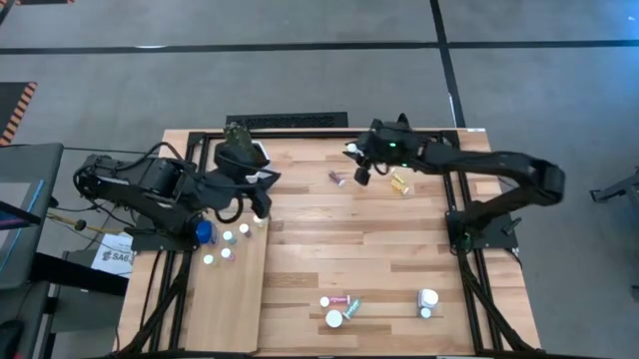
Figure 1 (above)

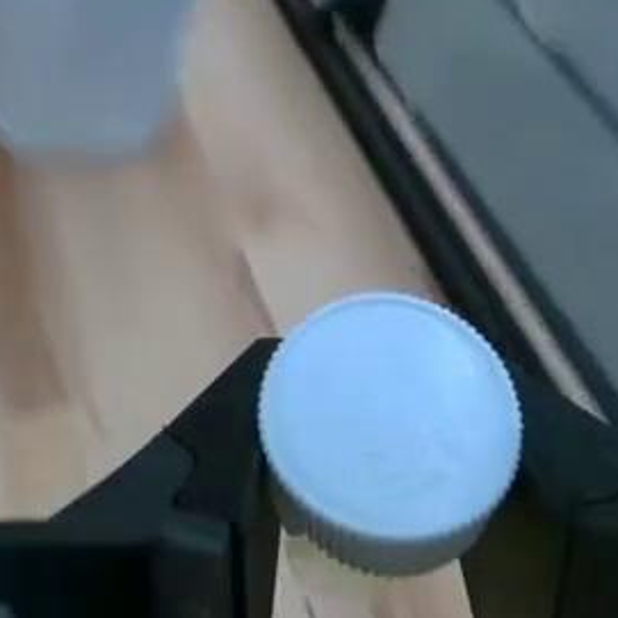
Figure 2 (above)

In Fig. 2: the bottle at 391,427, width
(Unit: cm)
2.5
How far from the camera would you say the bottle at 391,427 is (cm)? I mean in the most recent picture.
6.9
